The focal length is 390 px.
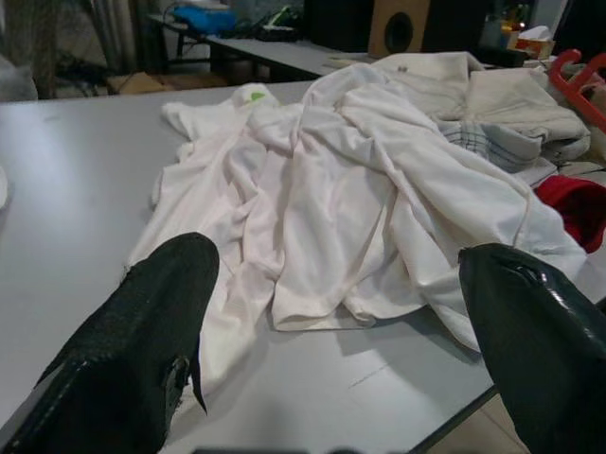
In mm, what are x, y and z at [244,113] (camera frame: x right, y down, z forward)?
(-97, -176, 605)

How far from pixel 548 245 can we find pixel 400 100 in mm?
188

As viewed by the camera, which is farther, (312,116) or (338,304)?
(312,116)

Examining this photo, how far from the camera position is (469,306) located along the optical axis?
96 mm

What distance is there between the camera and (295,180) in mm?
325

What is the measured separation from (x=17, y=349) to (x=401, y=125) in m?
0.31

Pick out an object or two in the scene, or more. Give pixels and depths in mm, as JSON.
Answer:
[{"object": "crumpled white garment", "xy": [361, 190], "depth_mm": 305}]

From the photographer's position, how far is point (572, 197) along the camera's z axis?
0.33m

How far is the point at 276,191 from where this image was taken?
0.34 meters

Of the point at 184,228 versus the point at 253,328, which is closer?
the point at 253,328

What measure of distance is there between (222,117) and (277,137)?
25.3 centimetres

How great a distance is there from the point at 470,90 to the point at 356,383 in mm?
421

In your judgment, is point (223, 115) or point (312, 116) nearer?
point (312, 116)

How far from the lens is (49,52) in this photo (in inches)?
45.65

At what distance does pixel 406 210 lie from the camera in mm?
268

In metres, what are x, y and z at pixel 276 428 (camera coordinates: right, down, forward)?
(-0.016, 0.101, 0.197)

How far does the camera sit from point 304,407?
20.7 centimetres

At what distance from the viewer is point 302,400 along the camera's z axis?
0.689 ft
